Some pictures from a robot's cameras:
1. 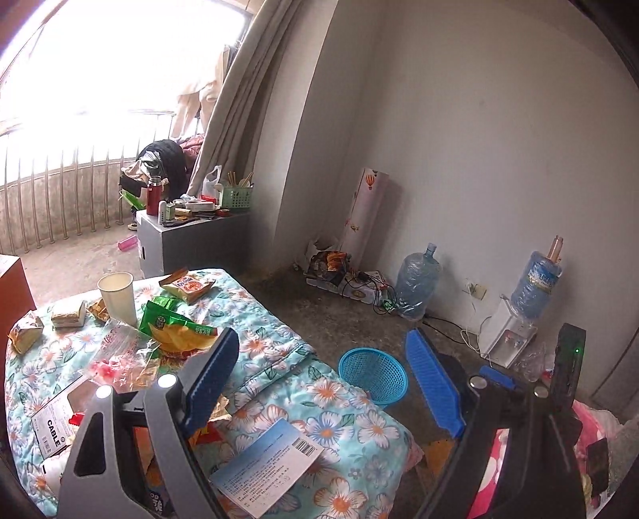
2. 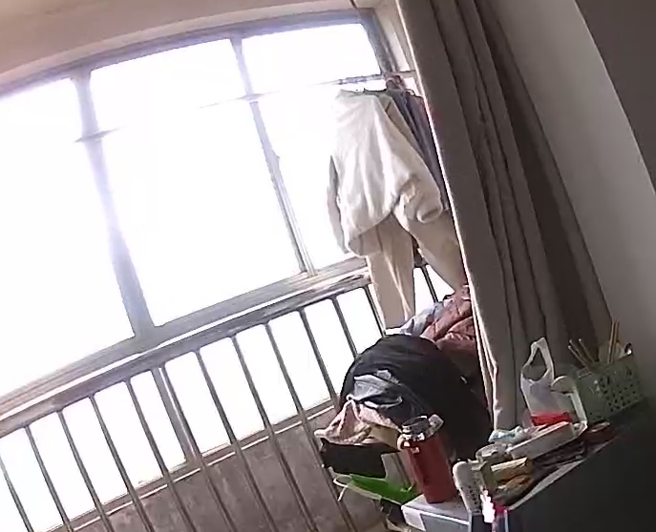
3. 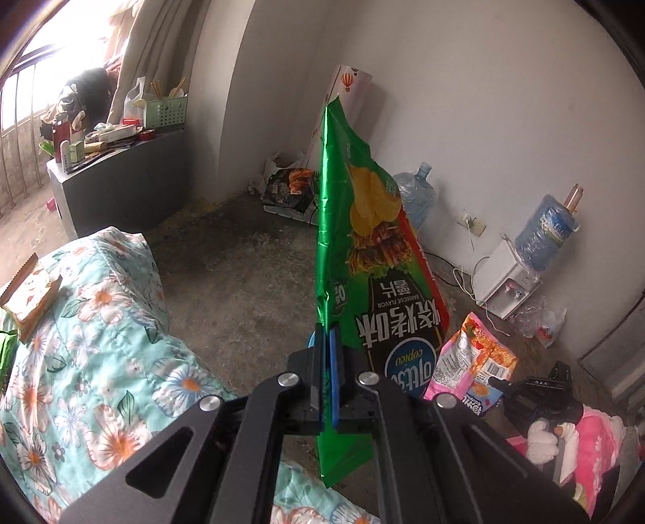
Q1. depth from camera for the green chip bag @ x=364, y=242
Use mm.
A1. 131

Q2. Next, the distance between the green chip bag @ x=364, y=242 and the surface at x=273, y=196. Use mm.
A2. 1025

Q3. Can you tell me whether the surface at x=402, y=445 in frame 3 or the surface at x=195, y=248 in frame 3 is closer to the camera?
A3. surface at x=402, y=445 in frame 3

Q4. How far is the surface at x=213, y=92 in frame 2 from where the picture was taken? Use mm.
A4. 2641

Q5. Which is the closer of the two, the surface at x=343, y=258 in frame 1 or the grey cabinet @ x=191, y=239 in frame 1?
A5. grey cabinet @ x=191, y=239 in frame 1

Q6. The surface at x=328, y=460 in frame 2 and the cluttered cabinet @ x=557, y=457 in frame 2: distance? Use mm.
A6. 899

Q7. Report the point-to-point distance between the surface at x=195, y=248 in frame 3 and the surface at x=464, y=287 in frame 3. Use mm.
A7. 1416

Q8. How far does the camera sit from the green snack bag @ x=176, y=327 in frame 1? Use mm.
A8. 343

